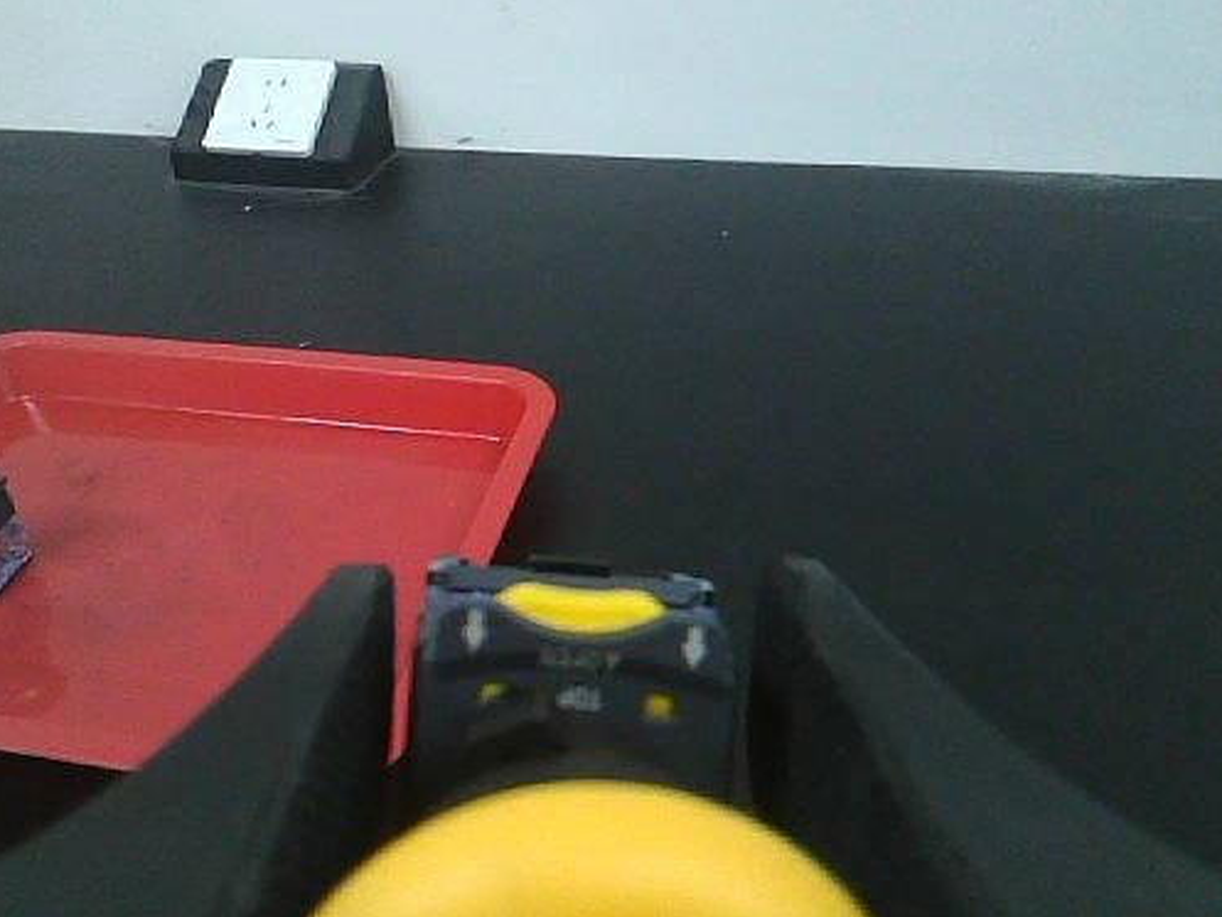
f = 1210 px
Sweeping your gaze up the frame from its lower edge, which would you notice first, the yellow-capped switch or the socket? -> the yellow-capped switch
Suppose the socket and the yellow-capped switch trade spots. Would the socket then be the one farther right in the image? -> yes
Starting at the socket in the picture, which direction, right or left, leads horizontally to the yellow-capped switch? -> right
If the items were listed from top to bottom as they appear in the image, would the socket come before the yellow-capped switch? -> yes
With two side-by-side cameras at this spot, which would have the bigger pixel offset between views: the socket or the yellow-capped switch? -> the yellow-capped switch
